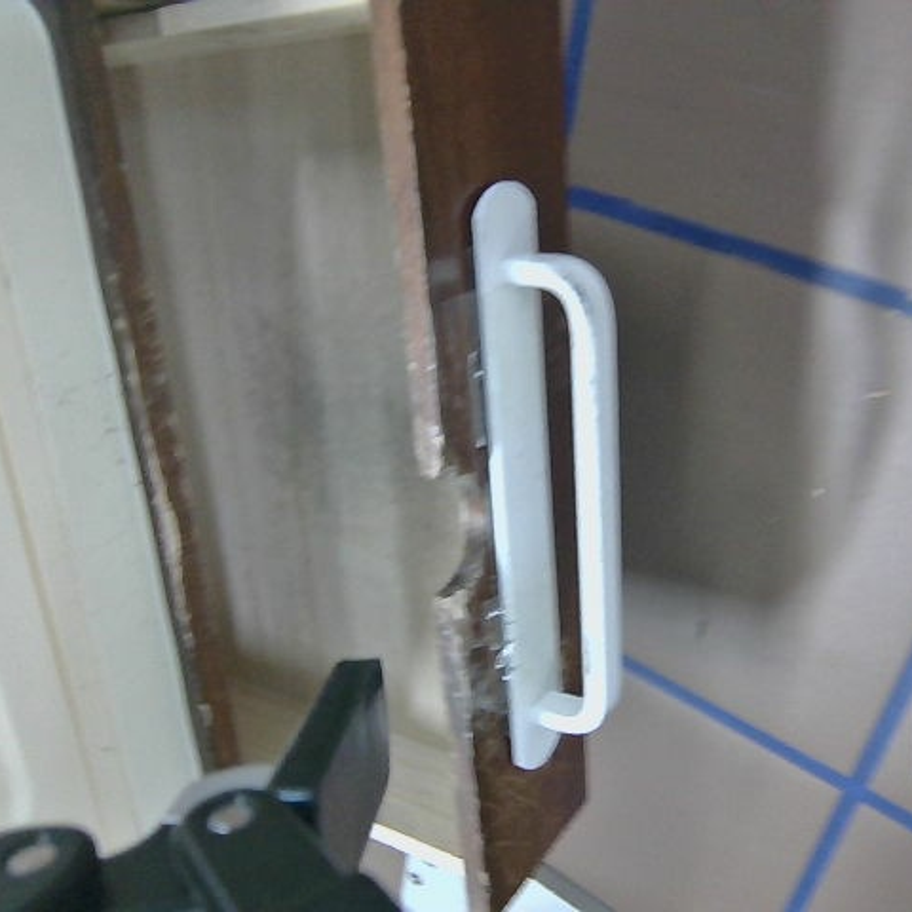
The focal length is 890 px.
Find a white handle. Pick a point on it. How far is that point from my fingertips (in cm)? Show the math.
Where the fingertips would meet: pixel (650, 668), depth: about 15.9 cm
White handle: pixel (510, 266), depth: about 25.1 cm
Ahead = object depth - fingertip depth = 25.1 - 15.9 = 9.2 cm
Right of the fingertips: about -3.3 cm
Down from the fingertips: about -9.1 cm
Total distance = sqrt(ahead^2 + right^2 + down^2) = sqrt(9.2^2 + (-3.3)^2 + (-9.1)^2) = 13.4 cm
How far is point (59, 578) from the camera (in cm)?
28.7
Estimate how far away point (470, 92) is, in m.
0.236
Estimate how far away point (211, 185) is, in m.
0.369
